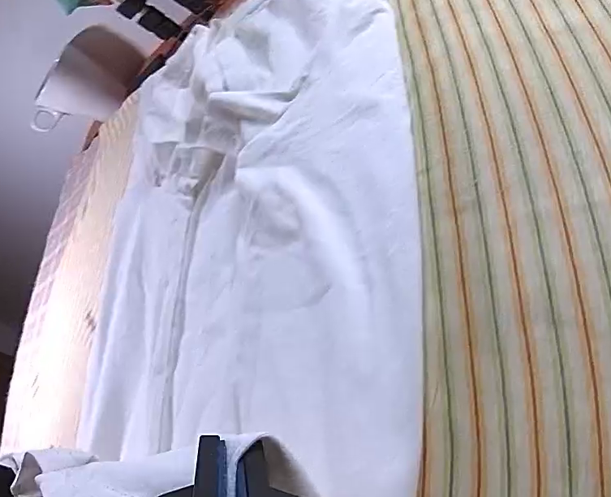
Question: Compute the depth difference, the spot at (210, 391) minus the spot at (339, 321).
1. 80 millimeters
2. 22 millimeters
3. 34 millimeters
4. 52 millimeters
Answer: 3.

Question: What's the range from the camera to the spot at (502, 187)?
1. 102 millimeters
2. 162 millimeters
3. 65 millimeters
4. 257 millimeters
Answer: 2.

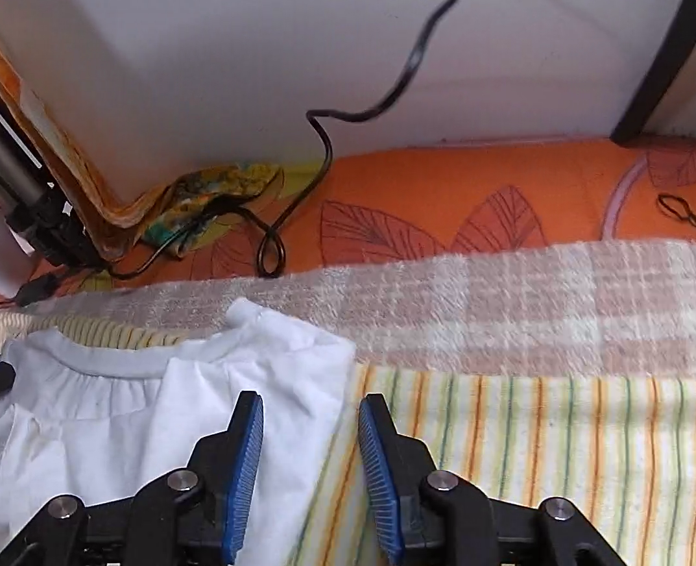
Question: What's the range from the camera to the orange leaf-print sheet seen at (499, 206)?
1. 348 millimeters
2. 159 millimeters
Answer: 2.

